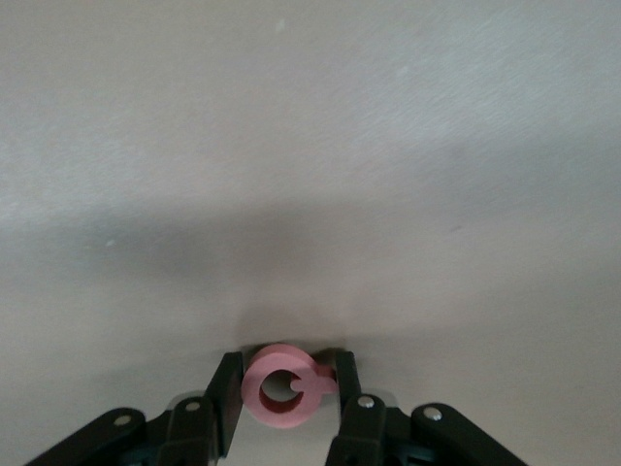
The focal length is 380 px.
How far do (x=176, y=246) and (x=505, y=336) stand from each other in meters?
0.143

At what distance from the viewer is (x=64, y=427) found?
6.64 inches

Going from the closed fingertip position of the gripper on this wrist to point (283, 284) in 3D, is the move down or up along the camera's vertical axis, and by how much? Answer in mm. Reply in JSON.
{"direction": "up", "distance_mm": 39}

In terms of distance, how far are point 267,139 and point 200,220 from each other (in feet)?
0.140

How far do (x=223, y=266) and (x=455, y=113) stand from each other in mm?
111

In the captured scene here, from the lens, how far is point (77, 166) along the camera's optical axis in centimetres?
15.1

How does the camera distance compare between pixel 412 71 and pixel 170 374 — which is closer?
pixel 412 71

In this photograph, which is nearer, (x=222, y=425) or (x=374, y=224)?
(x=222, y=425)

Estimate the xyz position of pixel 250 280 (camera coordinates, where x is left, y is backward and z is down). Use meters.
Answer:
(0.026, -0.156, 0.019)

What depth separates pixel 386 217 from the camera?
5.96 inches

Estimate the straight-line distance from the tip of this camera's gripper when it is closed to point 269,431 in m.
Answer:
0.030

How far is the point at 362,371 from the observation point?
16.2cm

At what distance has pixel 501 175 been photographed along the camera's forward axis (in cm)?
14.8

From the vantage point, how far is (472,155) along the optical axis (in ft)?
0.483

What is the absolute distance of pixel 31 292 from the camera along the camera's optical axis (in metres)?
0.159

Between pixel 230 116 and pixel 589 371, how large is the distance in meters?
0.185

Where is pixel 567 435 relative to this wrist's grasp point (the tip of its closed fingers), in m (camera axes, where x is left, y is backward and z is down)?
(-0.124, -0.001, 0.029)

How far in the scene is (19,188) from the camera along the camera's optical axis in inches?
6.01

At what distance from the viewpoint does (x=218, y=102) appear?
5.74 inches

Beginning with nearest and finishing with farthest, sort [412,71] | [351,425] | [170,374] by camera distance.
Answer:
[351,425] → [412,71] → [170,374]

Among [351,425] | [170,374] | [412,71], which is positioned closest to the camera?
[351,425]

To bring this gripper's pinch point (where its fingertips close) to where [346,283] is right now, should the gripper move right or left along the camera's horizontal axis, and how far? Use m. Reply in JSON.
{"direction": "right", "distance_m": 0.025}

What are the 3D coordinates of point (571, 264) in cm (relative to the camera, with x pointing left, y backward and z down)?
(-10.7, -15.3, 1.2)

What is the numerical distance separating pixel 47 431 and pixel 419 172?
20.0cm

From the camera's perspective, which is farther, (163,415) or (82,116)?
(82,116)

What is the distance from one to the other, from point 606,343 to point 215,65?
19.7 cm

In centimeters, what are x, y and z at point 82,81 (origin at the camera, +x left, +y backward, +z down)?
(9.0, -14.6, -6.0)
